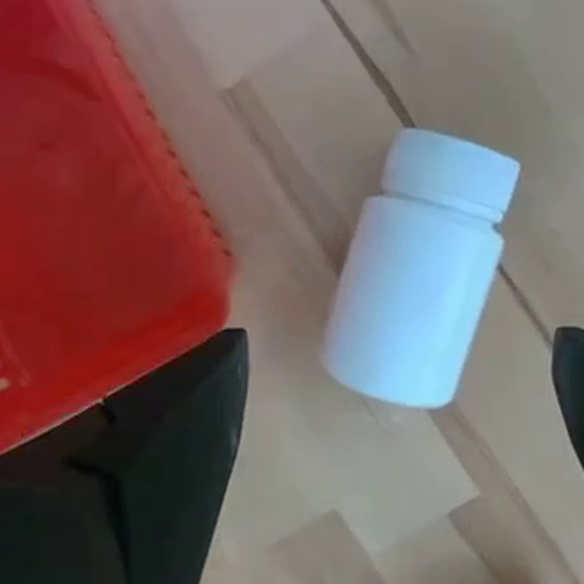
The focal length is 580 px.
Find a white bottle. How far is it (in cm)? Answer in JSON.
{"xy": [424, 253], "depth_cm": 14.5}
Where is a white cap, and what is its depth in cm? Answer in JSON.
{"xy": [447, 171], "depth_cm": 14.5}
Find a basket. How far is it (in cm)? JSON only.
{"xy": [13, 269], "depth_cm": 20.1}
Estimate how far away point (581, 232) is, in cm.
18.0
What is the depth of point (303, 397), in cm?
19.4
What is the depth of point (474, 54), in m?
0.18
